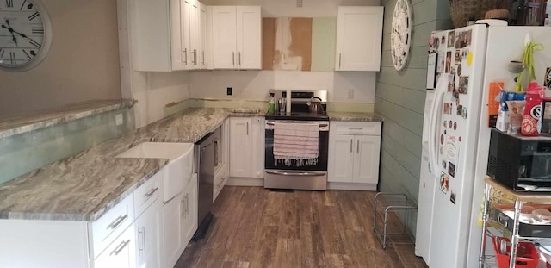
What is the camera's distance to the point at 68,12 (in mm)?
3400

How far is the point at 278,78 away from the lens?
5.11 m

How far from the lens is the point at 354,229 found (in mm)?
3623

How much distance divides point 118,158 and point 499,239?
90.5 inches

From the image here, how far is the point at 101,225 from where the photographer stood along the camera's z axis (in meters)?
1.63

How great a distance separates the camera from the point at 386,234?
11.4 feet

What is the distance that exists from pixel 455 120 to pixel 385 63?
2.35 m

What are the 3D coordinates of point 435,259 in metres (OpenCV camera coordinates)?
(1.09, 0.86, 2.64)

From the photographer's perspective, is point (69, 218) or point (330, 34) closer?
point (69, 218)

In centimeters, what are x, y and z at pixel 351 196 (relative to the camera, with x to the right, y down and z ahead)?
(89, 74, 454)

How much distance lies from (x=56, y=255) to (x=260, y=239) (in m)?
2.01

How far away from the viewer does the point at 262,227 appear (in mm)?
3627

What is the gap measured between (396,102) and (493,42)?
6.23 ft

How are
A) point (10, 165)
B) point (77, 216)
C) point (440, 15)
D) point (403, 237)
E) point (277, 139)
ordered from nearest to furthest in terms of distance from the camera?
point (77, 216), point (10, 165), point (440, 15), point (403, 237), point (277, 139)

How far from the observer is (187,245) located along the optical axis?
314cm

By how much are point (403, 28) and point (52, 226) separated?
324cm

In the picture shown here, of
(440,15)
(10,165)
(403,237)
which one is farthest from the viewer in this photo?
(403,237)

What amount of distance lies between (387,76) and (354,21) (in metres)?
0.81

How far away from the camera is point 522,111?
193 cm

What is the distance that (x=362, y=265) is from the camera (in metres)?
2.96

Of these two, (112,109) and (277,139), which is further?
(277,139)

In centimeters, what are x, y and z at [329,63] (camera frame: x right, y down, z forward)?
(70, -92, 502)

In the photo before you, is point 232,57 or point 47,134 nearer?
point 47,134
